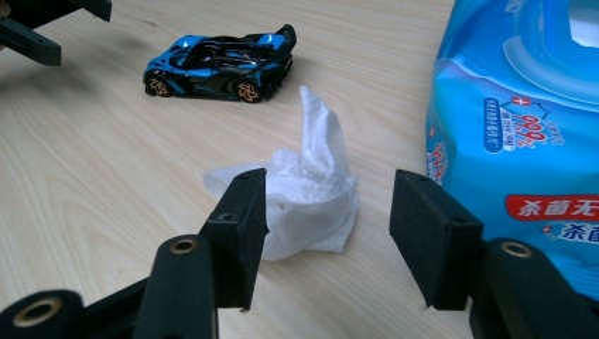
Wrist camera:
At its longest, the car measures roughly 13.5 centimeters.
Looking at the wipes pack at (512, 116) and the car, the camera sits closer to the wipes pack.
